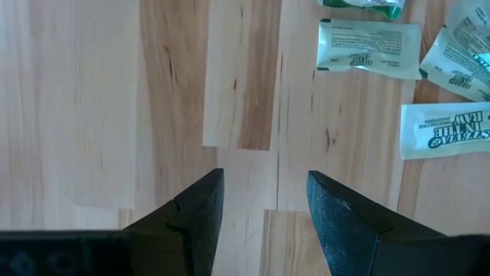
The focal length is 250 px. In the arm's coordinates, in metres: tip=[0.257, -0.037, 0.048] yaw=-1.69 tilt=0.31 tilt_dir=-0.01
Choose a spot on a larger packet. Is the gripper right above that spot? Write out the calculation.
Larger packet: pixel (455, 66)
Spot straight below the gripper: (265, 165)
Error right in the image: about 0.116 m
Error up in the image: about 0.062 m
Image right, in the arm's axes = (cos(yaw), sin(yaw)) = (cos(-1.69), sin(-1.69)) = (-0.119, -0.993)
Image up, in the arm's axes = (-sin(yaw), cos(yaw)) = (0.993, -0.119)
Move = error right * image right + error up * image up = 0.116 * (-0.119, -0.993) + 0.062 * (0.993, -0.119) = (0.048, -0.123) m
Target = tip + move = (0.257, -0.037) + (0.048, -0.123) = (0.305, -0.160) m
Length of the move = sqrt(0.048^2 + (-0.123)^2) = 0.132 m
Lined up (within 0.02 m)? 0.132 >= 0.02, so no
